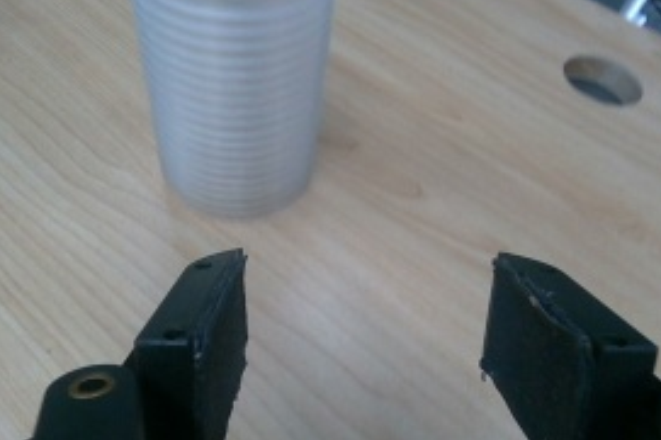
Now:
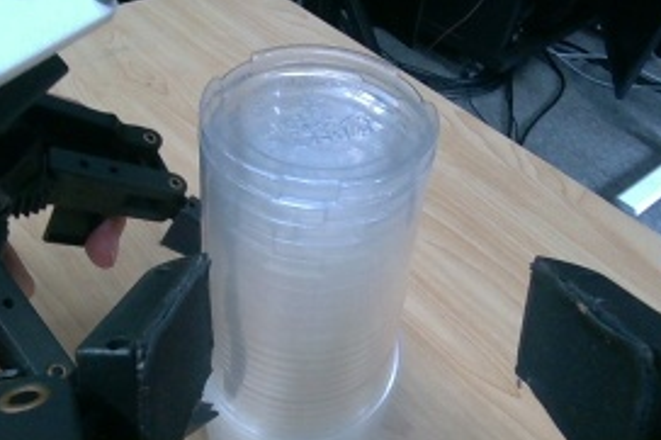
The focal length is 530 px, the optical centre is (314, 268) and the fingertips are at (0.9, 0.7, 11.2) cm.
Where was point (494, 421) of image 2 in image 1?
[438, 137]
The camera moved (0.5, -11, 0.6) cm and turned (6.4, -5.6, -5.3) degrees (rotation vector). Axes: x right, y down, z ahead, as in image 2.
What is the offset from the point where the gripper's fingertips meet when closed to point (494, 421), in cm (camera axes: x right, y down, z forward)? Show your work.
In image 1: (438, 137)
Lens distortion: small
Corrected for the turn = (438, 137) rotated by (-6.4, 5.6, 5.3) degrees = (500, 210)
Parallax in y = 210 - 421 = -211 px
Pixels from centre = 210 - 268 = -58 px
Depth = (focal length × move down - pixels from centre × move ahead) / parallax = (530 × (-11) - (-58) × 0.6) / (-211) = (-5830 - (-34.8)) / (-211) = -5795.2 / (-211) = 27.5 cm
Right of the camera = (x - centre x) × depth / focal length = (494 - 314) × 27.5 / 530 = 9.3 cm
Down from the camera = (y - centre y) × depth / focal length = (421 - 268) × 27.5 / 530 = 7.9 cm
From the fingertips = (right, down, depth) - fingertips = (9.3, 7.9, 27.5) - (0.9, 0.7, 11.2) = (8.4, 7.2, 16.3) cm
Between the fingers? no
